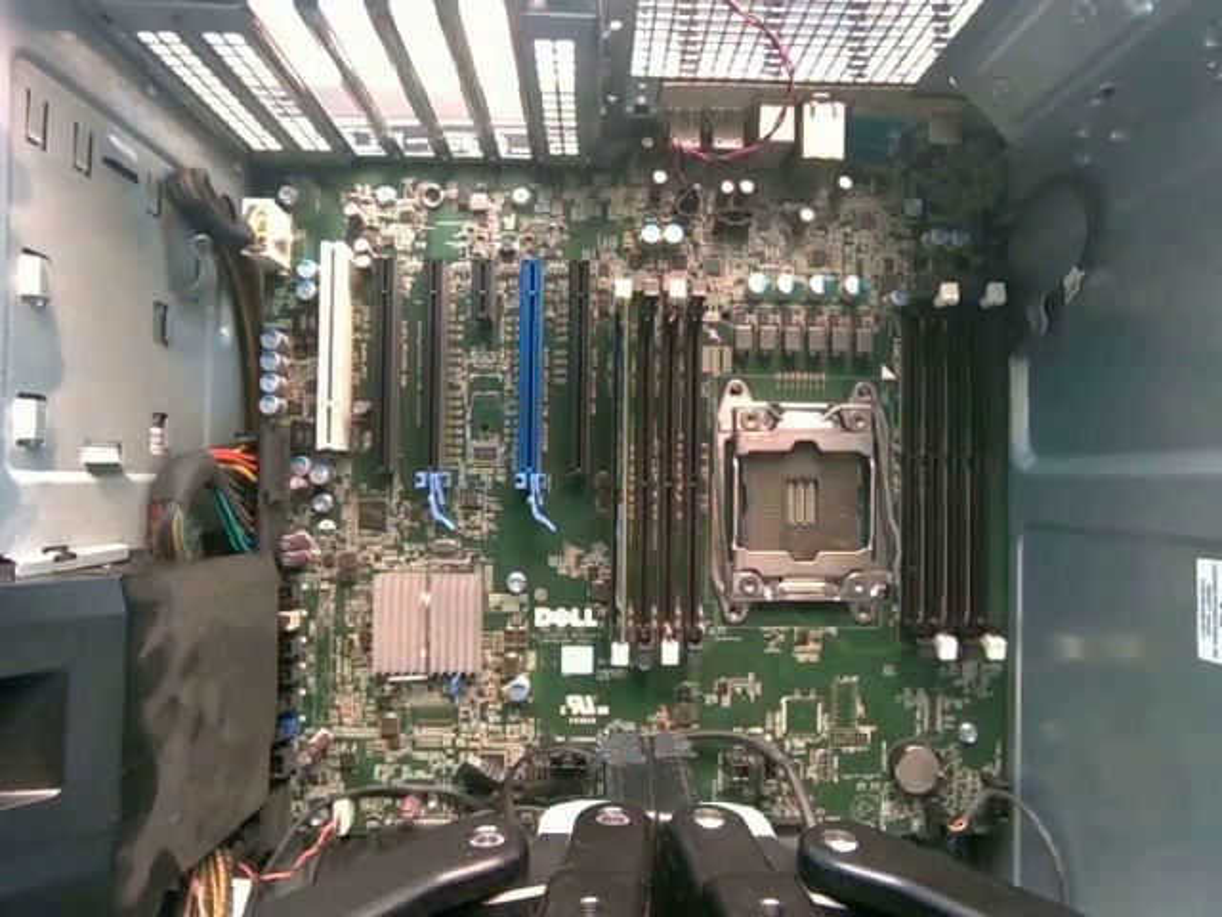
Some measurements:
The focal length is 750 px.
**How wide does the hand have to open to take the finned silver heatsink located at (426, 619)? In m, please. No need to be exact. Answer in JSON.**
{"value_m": 0.04}

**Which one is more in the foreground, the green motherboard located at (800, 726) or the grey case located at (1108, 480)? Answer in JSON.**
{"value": "grey case"}

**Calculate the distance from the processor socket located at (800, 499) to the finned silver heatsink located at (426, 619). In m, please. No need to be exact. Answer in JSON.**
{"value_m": 0.17}

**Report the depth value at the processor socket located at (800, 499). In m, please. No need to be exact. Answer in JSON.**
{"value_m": 0.32}

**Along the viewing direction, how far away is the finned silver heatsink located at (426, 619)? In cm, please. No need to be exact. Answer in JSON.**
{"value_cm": 31}

